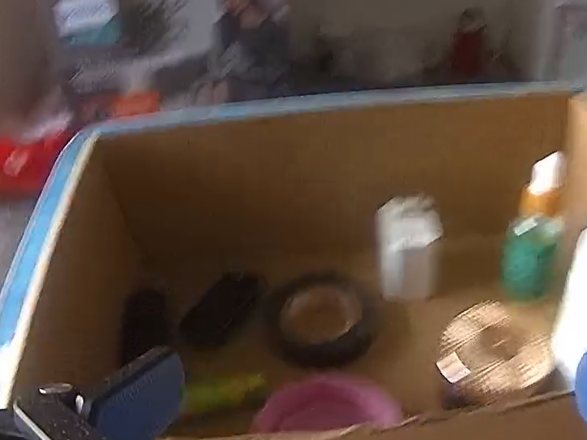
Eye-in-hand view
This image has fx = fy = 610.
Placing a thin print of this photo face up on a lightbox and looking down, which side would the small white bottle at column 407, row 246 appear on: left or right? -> Right
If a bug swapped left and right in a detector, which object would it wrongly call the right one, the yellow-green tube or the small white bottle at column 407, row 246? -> The yellow-green tube
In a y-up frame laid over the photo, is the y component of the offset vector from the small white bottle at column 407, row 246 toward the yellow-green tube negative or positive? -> Negative
